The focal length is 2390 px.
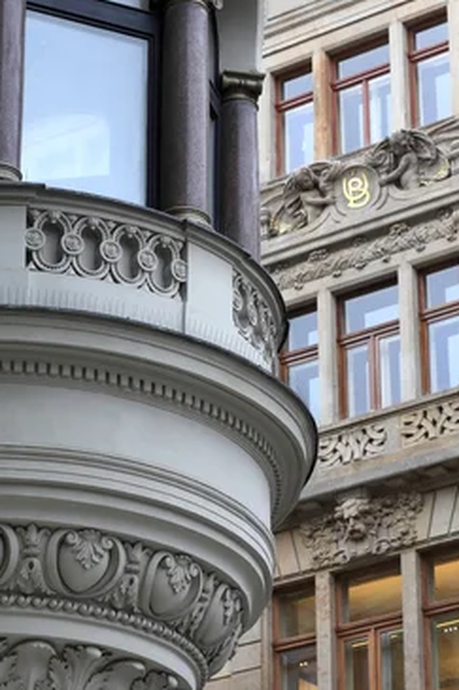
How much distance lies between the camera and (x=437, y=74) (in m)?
32.9

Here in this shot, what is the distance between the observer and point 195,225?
1428cm

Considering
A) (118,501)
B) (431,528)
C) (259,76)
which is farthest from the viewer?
(431,528)

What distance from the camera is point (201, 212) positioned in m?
14.6

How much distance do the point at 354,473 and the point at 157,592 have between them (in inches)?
670

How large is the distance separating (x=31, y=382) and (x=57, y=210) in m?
1.13

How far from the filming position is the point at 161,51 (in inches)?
602

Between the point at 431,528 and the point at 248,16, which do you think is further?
the point at 431,528

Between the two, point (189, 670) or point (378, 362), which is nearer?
point (189, 670)

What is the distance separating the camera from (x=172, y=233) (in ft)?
46.7

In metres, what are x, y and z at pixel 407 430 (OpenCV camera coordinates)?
(2.26, 1.08, 30.38)

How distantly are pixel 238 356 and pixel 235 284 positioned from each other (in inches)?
35.1

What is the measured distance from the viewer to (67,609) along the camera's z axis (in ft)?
43.2

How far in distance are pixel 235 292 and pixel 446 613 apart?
51.7ft

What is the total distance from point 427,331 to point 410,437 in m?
1.69

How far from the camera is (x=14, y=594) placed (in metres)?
13.0

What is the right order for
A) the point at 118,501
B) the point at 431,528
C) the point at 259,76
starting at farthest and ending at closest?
the point at 431,528 > the point at 259,76 > the point at 118,501

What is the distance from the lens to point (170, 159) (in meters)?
14.8

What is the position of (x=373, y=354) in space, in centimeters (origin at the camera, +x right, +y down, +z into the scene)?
(189, 12, 3146)

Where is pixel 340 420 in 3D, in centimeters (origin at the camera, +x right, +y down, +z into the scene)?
(145, 98, 3105)

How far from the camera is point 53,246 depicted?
13.8m

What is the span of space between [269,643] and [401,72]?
8037mm
